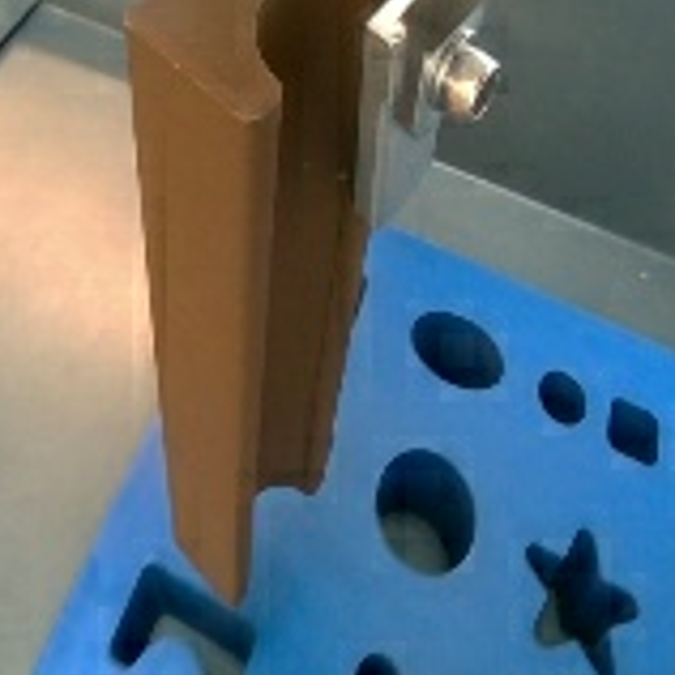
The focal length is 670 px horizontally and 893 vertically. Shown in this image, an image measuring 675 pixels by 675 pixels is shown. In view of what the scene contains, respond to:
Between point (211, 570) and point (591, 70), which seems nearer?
point (211, 570)

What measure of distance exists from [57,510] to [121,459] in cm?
3.6

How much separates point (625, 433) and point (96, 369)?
276 millimetres

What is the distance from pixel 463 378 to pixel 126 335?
18.9 cm

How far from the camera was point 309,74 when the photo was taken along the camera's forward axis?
13.0 centimetres

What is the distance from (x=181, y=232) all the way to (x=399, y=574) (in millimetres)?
186

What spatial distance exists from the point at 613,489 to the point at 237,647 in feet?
0.565

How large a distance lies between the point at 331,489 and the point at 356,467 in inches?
0.55

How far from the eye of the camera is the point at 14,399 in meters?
0.351

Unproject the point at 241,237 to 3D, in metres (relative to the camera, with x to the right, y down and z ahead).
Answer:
(-0.017, -0.013, 0.116)

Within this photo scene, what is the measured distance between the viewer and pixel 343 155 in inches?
5.59

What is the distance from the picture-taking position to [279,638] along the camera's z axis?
0.265m

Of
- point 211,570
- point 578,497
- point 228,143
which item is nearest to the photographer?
point 228,143

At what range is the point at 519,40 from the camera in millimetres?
404

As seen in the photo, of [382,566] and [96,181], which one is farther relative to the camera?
[96,181]

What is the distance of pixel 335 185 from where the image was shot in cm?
14.8

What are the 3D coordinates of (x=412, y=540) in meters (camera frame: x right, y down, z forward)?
(0.036, 0.074, 0.338)

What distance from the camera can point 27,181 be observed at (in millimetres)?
418

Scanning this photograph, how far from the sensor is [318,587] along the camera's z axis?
275mm

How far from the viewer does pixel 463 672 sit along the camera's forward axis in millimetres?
267

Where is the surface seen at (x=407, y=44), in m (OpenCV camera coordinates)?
(0.012, -0.037, 0.110)

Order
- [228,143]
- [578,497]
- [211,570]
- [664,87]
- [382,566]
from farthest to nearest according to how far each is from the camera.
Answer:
1. [664,87]
2. [578,497]
3. [382,566]
4. [211,570]
5. [228,143]

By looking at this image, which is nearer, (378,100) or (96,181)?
(378,100)
